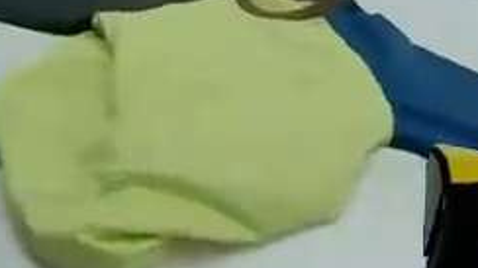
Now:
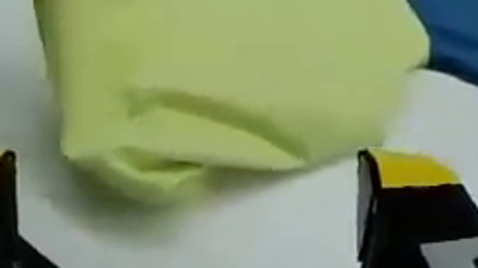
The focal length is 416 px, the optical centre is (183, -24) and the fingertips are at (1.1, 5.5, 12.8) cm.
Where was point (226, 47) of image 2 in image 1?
[195, 127]
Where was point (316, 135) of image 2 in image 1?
[272, 212]
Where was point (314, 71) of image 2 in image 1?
[277, 151]
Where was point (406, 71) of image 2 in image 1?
[368, 149]
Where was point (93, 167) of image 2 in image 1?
[63, 239]
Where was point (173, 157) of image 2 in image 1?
[138, 231]
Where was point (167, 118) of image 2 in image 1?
[135, 195]
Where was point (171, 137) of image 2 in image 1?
[137, 213]
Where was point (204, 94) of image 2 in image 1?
[171, 173]
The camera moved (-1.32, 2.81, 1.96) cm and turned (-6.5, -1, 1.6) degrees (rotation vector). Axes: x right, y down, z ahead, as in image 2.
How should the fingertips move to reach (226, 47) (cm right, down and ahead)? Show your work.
Same point in image 1: (195, 127)
Lens distortion: too large to triangulate
Estimated depth ≈ 28.6 cm
Right of the camera = (x − centre x) × depth ÷ focal length = (226 − 183) × 28.6 ÷ 416 = 3.0 cm
Down from the camera = (y − centre y) × depth ÷ focal length = (47 − (-24)) × 28.6 ÷ 416 = 4.9 cm
Offset = (right, down, depth) − fingertips = (3.0, 4.9, 28.6) − (1.1, 5.5, 12.8) = (1.9, -0.6, 15.8) cm
Would the fingertips close on that exact spot? no
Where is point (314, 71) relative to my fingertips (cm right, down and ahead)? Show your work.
Same point in image 1: (277, 151)
Lens distortion: noticeable, but triangulation still works here
Without the rotation = (277, 151) rotated by (6.5, 1, -1.6) degrees = (285, 96)
Parallax in x = 285 − 314 = -29 px
Pixels from centre = 285 − 183 = 102 px
Depth = (focal length × move right − pixels from centre × move ahead) ÷ parallax = (416 × (-1.32) − 102 × 1.96) ÷ (-29) = (-549.12 − 199.92) ÷ (-29) = -749.04 ÷ (-29) = 25.8 cm
Right of the camera ≈ 8.6 cm
Down from the camera ≈ 6.2 cm
Offset = (right, down, depth) − fingertips = (8.6, 6.2, 25.8) − (1.1, 5.5, 12.8) = (7.5, 0.7, 13.0) cm
Would the fingertips close on that exact spot? no
